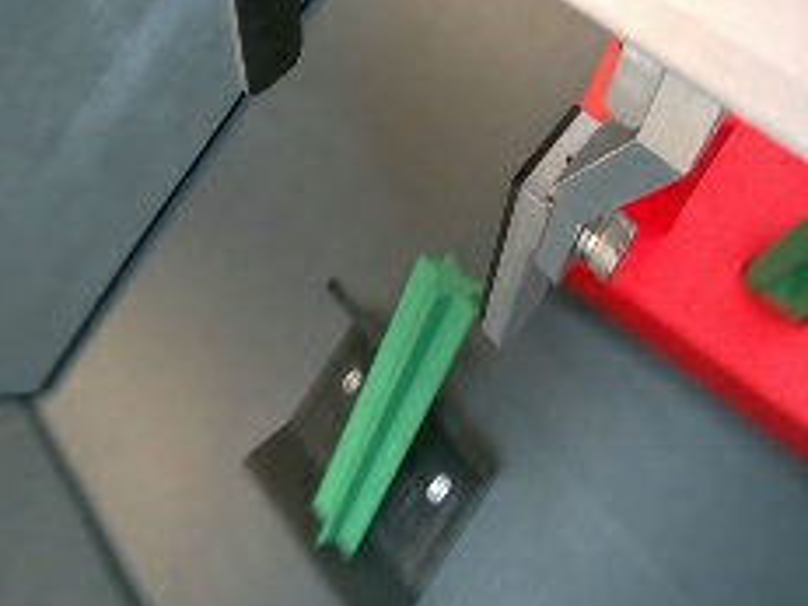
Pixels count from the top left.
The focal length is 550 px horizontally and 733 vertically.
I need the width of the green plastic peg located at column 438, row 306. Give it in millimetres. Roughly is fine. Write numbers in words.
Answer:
Thirty-nine millimetres.
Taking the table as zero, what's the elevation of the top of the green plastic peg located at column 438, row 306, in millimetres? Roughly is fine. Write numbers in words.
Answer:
One hundred fifteen millimetres.
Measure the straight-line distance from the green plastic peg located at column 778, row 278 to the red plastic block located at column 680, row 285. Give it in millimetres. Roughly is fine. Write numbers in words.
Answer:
Forty-two millimetres.
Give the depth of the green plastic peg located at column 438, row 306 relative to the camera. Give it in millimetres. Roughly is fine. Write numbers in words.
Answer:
Two hundred fifty-eight millimetres.
